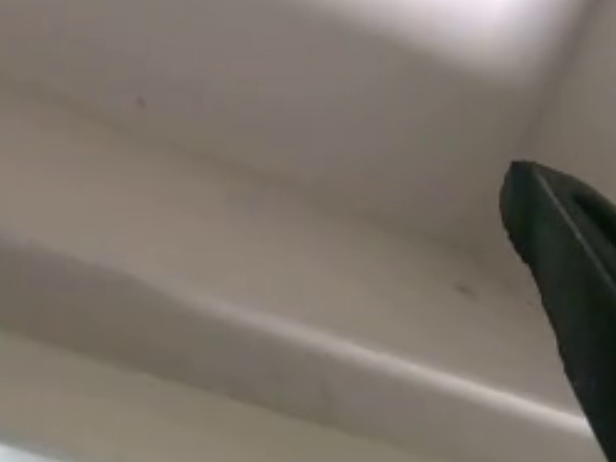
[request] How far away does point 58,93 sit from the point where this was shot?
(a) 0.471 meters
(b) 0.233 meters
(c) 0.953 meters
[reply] b
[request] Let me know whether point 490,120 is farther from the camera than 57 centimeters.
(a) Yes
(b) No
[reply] b
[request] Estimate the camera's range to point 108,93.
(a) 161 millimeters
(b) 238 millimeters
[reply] b
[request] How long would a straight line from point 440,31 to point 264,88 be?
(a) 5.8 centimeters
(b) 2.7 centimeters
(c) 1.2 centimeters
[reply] a
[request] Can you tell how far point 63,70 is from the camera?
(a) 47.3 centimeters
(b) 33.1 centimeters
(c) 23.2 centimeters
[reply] c
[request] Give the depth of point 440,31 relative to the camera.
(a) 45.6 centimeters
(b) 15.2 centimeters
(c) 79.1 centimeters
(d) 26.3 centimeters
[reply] d
